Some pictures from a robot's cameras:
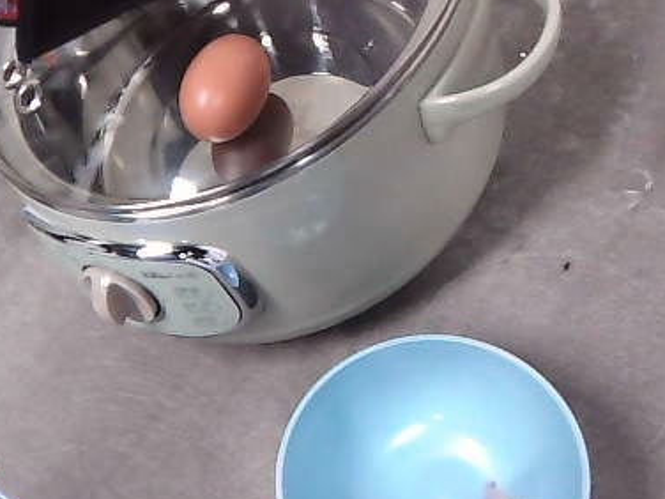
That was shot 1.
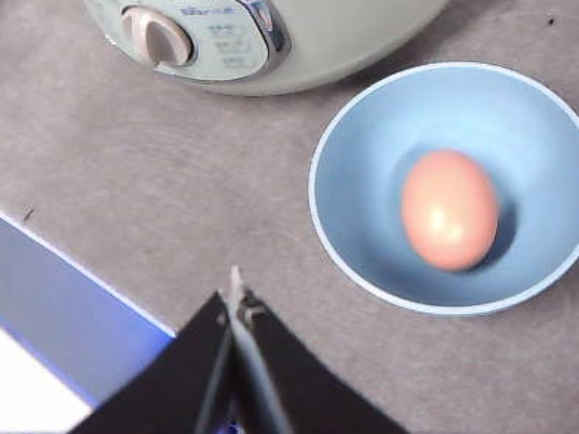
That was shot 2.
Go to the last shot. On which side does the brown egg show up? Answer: right
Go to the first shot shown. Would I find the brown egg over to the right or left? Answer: left
